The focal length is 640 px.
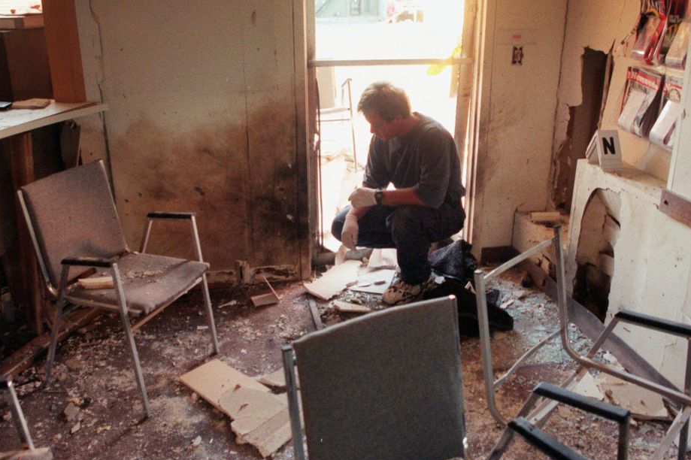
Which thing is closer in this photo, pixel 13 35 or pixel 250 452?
pixel 250 452

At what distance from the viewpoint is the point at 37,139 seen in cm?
330

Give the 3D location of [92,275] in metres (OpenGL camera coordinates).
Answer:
(-1.28, -0.23, -3.25)

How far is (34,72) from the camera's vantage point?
3.55 m

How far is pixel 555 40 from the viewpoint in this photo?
3683 mm

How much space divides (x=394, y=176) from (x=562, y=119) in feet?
3.62

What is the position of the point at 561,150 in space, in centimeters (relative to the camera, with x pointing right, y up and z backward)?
(130, 48, -384)

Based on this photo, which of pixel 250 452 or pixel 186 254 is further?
pixel 186 254

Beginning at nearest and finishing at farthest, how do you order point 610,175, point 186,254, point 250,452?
point 250,452, point 610,175, point 186,254

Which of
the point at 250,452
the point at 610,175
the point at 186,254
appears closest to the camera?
the point at 250,452

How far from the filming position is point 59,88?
131 inches

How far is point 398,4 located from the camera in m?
3.73

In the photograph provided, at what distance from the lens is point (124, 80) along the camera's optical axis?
132 inches

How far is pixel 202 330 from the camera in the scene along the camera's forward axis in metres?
3.32

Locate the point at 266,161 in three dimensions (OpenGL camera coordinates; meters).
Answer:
(-0.44, 0.39, -3.62)

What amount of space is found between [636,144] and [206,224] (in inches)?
91.5

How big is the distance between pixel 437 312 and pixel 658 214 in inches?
58.7

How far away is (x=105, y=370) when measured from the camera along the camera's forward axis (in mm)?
2928

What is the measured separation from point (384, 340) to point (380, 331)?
0.09 feet

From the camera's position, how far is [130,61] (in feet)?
10.9

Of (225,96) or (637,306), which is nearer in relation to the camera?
(637,306)

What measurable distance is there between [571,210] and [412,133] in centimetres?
92

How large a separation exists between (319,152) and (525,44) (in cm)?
132
